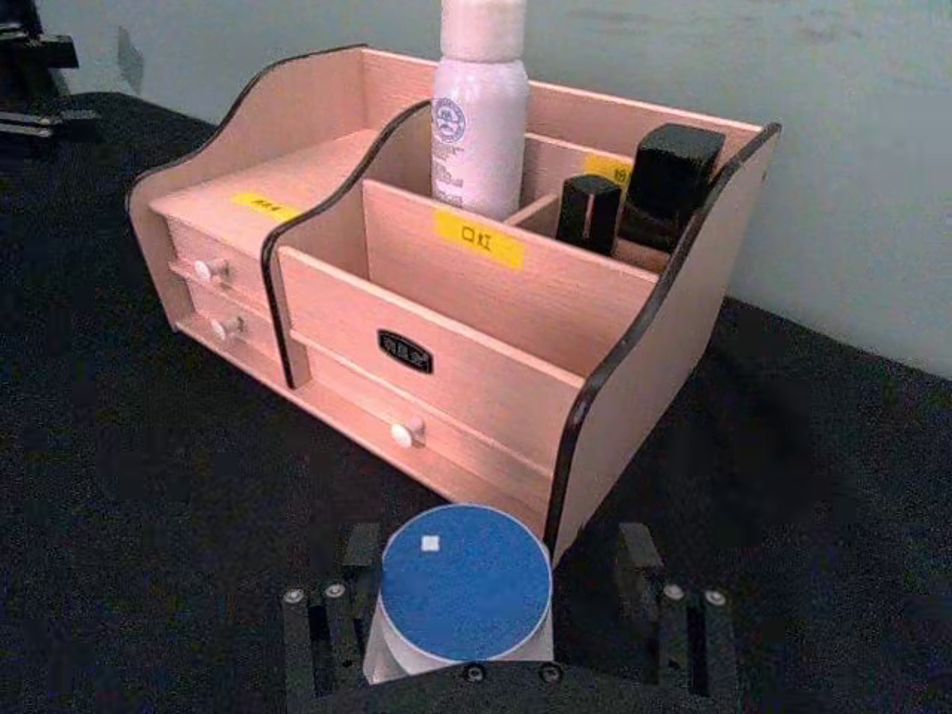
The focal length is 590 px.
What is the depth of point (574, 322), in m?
0.258
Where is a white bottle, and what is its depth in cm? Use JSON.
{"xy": [479, 121], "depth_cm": 25.5}
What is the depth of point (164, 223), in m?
0.333
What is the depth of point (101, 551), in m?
0.245
